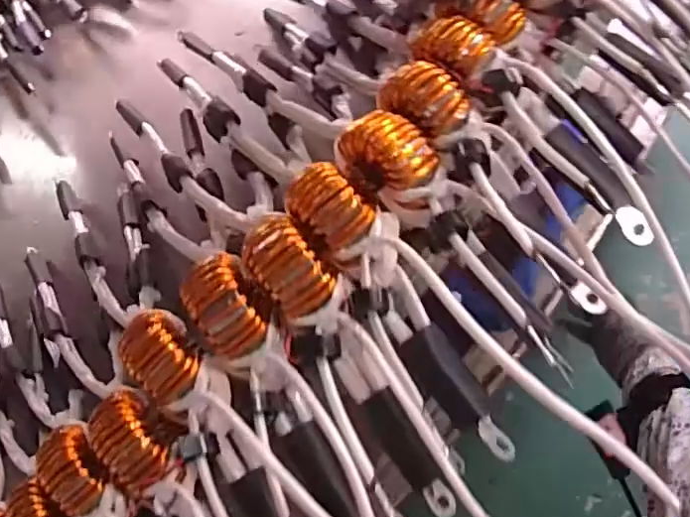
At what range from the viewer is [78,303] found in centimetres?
49.0

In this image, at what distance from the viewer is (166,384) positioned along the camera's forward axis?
36.9cm

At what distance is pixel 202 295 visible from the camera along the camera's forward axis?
1.224ft

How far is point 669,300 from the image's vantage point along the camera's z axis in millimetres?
1210

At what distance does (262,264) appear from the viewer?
379 mm

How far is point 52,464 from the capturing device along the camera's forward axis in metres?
0.352

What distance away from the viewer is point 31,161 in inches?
24.85

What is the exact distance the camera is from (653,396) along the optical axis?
1.560ft
